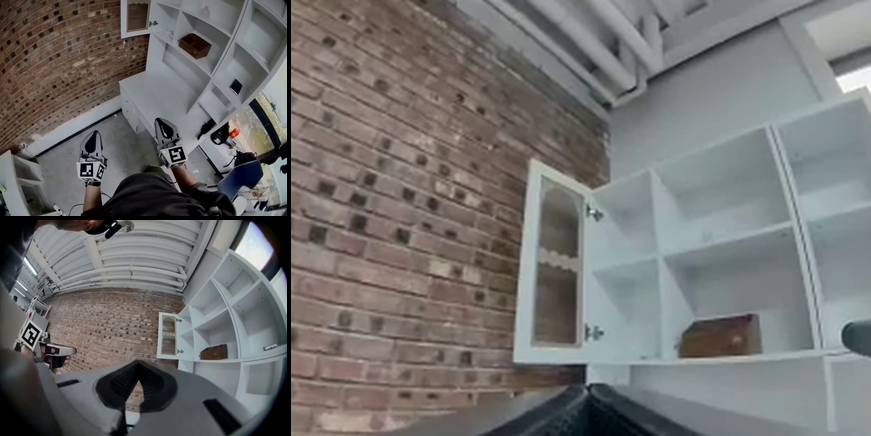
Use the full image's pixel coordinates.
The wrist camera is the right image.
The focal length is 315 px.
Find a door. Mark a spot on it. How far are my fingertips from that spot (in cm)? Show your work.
Where the fingertips would meet: at (609, 382), depth ≈ 11.0 cm
Door: at (555, 267), depth ≈ 99.7 cm
Ahead = object depth - fingertip depth = 99.7 - 11.0 = 88.7 cm
Right of the fingertips ≈ -11.2 cm
Down from the fingertips ≈ 4.2 cm
Distance = √(ahead² + right² + down²) = √(88.7² + (-11.2)² + 4.2²) = 89.5 cm
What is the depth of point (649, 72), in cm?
137.5
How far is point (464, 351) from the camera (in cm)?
82.2
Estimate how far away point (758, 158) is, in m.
0.980
